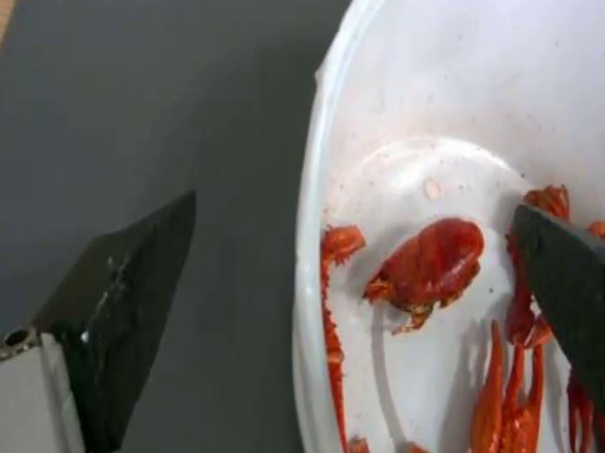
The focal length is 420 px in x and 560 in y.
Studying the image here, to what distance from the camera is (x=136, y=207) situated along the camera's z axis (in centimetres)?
20.2

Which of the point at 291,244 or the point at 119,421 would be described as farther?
the point at 291,244

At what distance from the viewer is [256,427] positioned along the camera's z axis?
0.615 feet

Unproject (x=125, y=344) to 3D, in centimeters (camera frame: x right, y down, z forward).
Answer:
(-3.8, 1.9, 9.1)

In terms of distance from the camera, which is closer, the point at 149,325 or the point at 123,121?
the point at 149,325

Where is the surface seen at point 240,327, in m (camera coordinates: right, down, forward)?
(-0.029, 0.036, 0.198)

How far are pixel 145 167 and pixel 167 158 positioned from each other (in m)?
0.011

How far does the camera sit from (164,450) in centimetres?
17.6

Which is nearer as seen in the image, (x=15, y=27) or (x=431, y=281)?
(x=431, y=281)

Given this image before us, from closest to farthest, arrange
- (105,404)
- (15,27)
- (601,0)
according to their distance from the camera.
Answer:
(105,404) → (601,0) → (15,27)

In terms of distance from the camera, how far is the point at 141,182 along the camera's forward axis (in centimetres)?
20.7

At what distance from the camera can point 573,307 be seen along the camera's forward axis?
100 mm

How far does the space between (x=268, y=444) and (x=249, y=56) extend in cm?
16.2

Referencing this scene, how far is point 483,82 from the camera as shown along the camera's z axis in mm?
208

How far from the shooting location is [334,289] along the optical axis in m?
0.191

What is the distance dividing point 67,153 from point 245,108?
9.0 cm

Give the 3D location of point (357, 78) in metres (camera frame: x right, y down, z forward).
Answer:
(0.023, -0.046, 0.169)

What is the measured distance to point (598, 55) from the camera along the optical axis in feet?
0.624

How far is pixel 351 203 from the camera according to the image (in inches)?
7.99

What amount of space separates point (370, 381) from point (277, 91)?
13.4 centimetres

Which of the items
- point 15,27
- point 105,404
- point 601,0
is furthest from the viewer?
point 15,27

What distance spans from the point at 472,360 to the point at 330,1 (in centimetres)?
19.3

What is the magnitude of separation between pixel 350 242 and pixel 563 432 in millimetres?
123
